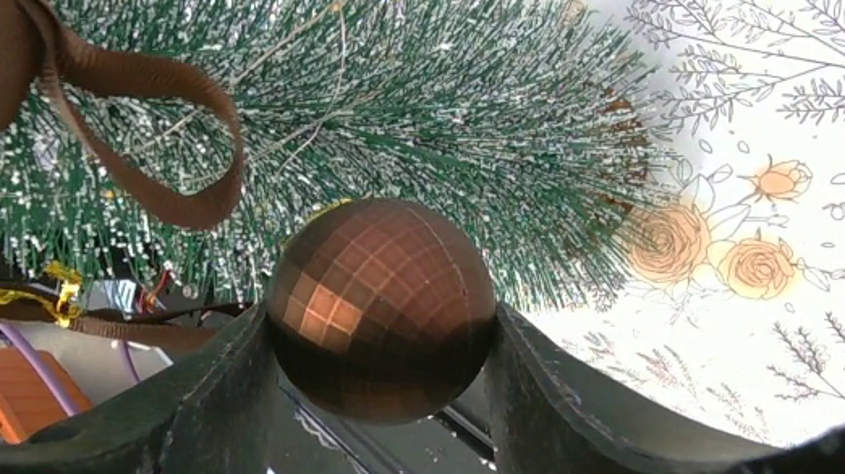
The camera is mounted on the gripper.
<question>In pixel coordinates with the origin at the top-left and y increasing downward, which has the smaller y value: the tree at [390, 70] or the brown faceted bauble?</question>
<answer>The tree.</answer>
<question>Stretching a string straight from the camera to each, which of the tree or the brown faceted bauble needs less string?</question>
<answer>The brown faceted bauble.</answer>
